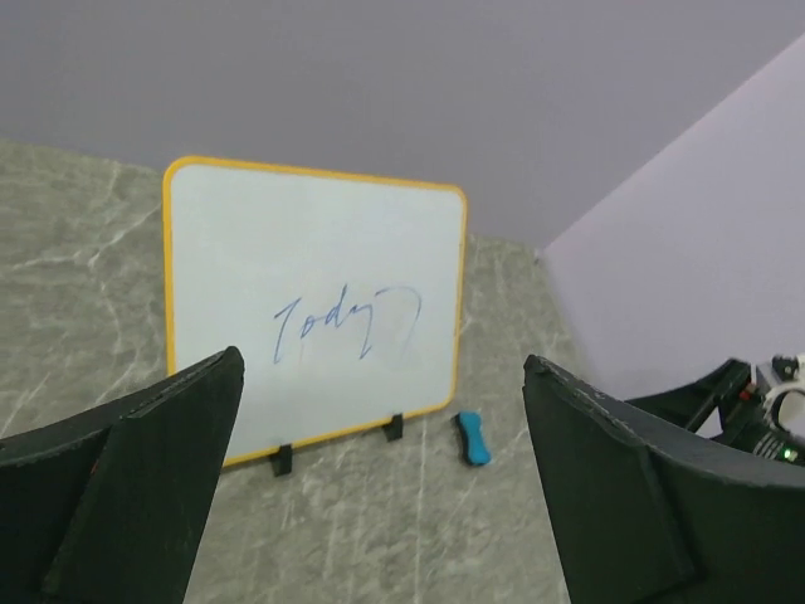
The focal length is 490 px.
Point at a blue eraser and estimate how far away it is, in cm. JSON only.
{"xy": [476, 453], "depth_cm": 63.5}
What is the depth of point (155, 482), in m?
0.099
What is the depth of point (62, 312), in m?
0.476
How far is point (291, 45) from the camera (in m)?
0.532
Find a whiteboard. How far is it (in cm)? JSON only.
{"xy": [320, 271], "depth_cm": 49.6}
